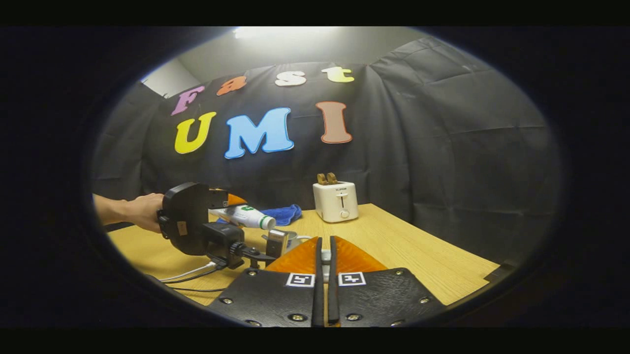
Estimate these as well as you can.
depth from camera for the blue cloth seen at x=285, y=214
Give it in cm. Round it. Around 60 centimeters
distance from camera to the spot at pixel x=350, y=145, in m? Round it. Around 0.75 meters
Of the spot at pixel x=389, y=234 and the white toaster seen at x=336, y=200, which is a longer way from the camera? The white toaster seen at x=336, y=200
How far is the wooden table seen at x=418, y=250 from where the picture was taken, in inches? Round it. Around 9 inches
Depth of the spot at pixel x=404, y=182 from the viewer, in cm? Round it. Around 64 centimeters
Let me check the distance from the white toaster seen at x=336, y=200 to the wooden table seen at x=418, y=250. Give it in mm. Around 315 millimeters
